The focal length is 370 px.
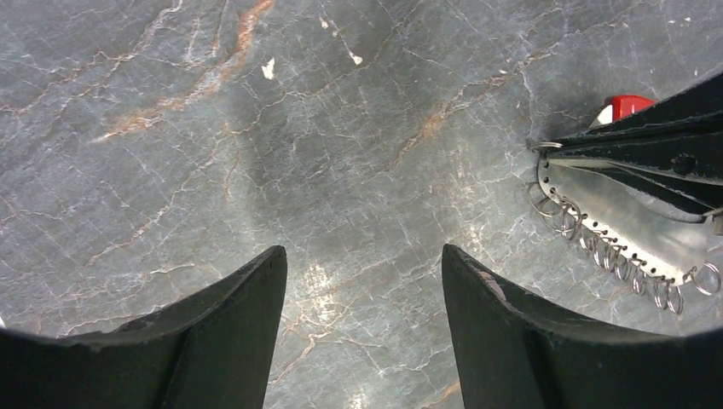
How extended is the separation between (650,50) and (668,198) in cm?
9.6

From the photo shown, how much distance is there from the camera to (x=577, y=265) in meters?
0.25

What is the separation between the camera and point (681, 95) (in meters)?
0.15

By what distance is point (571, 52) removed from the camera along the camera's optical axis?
8.47 inches

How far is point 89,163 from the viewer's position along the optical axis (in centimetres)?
19.6

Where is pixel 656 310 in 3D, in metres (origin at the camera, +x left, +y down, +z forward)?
(-0.208, 0.076, 0.263)

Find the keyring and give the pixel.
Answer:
(610,213)

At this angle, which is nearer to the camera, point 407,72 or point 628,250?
point 407,72

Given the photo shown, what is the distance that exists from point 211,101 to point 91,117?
0.204 feet

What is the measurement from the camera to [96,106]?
19.1 cm

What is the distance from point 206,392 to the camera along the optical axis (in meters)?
0.07

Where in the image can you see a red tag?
[629, 106]

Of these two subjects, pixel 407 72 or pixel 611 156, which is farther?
pixel 407 72

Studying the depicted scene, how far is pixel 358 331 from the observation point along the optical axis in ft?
0.78

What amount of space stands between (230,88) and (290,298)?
12.7 centimetres

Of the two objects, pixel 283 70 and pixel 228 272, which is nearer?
pixel 283 70

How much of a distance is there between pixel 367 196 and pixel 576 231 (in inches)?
5.58

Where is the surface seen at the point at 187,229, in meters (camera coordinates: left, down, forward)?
(0.103, 0.014, 0.210)

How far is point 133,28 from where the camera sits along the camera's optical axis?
18.5 centimetres
